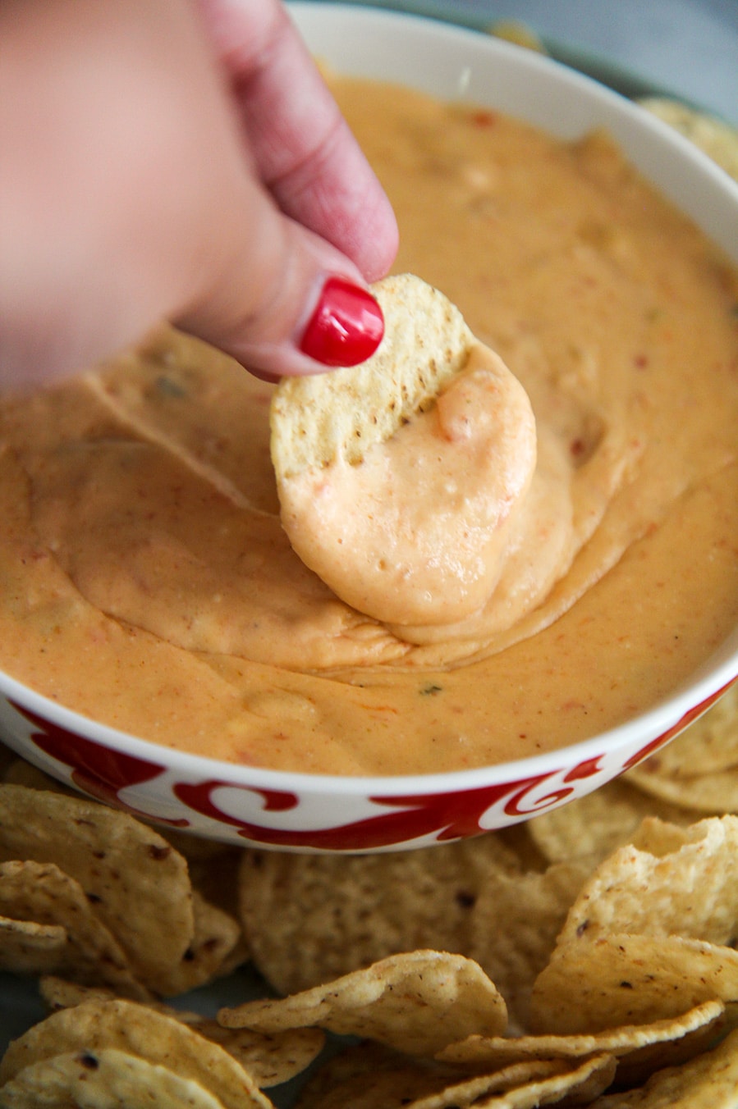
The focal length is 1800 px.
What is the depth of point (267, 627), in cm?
33.9
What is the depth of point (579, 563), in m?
0.362
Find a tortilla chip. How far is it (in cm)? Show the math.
Position in the image: (388, 1005)
Endpoints: (217, 1016), (501, 998)
Apparent size = sqrt((501 - 217)^2 + (1016 - 998)^2) = 285 px
Actual size ≈ 5.2 cm
Depth = focal length * actual size / apparent size = 1800 * 5.2 / 285 = 32.8 cm
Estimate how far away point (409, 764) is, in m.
0.328
